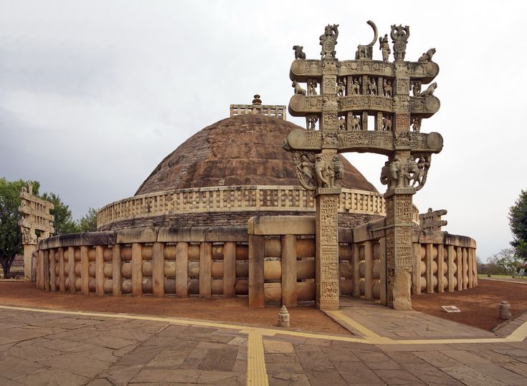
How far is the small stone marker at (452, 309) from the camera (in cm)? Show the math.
Edge pixels: (442, 309), (459, 309)
Physical span across the line of sight ≈ 36.7 cm
Apparent span = 459 - 442 = 17 px
Focal length ≈ 400 px
Depth = focal length · physical span / apparent span = 400 · 36.7 / 17 = 863.5 cm
